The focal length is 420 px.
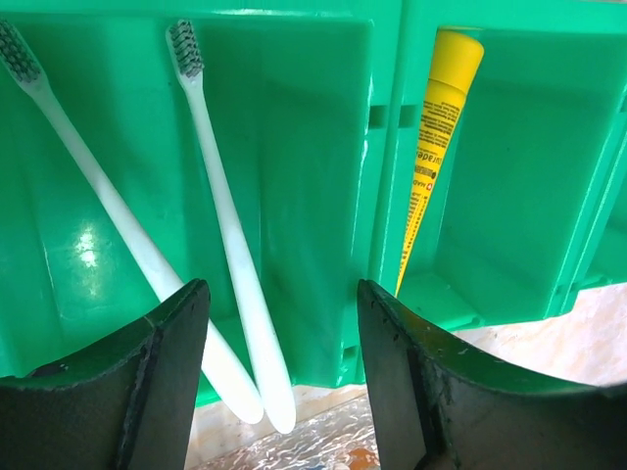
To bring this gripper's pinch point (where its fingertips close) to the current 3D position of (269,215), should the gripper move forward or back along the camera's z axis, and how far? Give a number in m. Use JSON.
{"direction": "forward", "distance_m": 0.046}

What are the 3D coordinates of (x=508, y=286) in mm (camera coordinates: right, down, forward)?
(103, 27, 232)

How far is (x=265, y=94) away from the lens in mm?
179

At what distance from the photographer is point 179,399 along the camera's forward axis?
0.104m

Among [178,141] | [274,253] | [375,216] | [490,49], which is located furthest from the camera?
[490,49]

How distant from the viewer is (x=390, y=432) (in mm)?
104

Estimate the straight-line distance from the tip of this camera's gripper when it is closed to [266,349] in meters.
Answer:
0.038

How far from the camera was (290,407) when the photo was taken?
18.7 centimetres

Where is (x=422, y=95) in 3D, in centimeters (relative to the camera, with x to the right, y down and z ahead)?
(3.2, -4.1, 12.7)

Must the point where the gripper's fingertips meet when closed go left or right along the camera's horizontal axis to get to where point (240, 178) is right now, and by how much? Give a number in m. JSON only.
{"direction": "left", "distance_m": 0.023}

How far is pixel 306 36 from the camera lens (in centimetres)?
14.1

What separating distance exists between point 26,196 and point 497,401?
0.168 meters

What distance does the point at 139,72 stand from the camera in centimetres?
15.8

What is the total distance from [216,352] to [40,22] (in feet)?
0.452

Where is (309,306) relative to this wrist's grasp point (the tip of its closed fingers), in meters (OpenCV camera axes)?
(0.009, 0.010, 0.024)

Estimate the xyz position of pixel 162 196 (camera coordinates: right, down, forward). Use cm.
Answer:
(-6.7, -1.7, 18.2)

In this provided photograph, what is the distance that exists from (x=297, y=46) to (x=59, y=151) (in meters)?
0.099

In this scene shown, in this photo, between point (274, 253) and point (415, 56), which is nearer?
point (415, 56)

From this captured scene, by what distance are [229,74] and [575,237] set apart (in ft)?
0.559

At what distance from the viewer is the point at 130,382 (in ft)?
0.230

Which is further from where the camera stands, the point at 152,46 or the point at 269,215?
the point at 269,215

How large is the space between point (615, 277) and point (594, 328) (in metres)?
0.175

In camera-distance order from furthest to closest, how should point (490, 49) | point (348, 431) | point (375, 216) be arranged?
1. point (348, 431)
2. point (490, 49)
3. point (375, 216)

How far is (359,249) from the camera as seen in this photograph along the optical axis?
14.3cm

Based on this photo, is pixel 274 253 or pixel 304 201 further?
pixel 274 253

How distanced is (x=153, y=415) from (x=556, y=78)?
8.21 inches

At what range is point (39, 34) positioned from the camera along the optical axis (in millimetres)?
138
